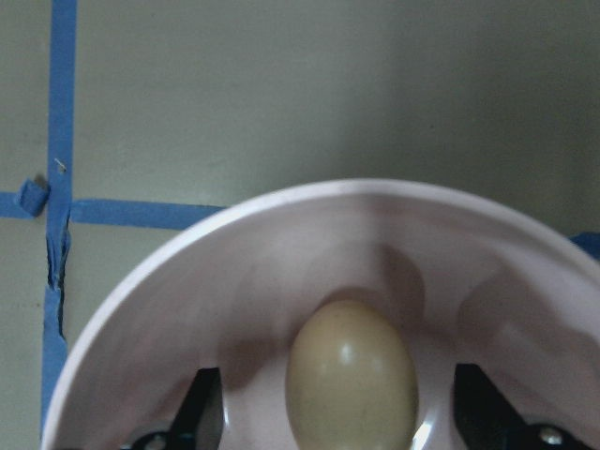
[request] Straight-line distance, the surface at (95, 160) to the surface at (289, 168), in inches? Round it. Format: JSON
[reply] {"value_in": 3}
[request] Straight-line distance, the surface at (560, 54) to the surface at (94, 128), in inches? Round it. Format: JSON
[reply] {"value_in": 7}
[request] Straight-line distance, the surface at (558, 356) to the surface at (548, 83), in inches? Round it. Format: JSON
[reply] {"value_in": 4}
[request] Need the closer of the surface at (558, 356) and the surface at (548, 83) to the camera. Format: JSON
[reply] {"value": "surface at (558, 356)"}
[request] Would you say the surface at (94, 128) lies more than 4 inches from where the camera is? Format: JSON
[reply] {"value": true}
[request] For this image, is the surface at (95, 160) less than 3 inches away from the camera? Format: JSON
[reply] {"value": false}
